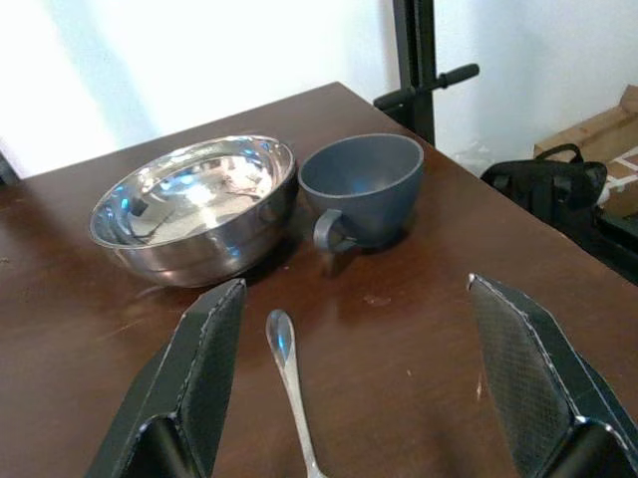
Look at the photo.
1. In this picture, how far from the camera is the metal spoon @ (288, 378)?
9.3 inches
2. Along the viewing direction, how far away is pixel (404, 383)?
8.6 inches
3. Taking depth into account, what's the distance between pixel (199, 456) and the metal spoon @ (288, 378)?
6.6 inches
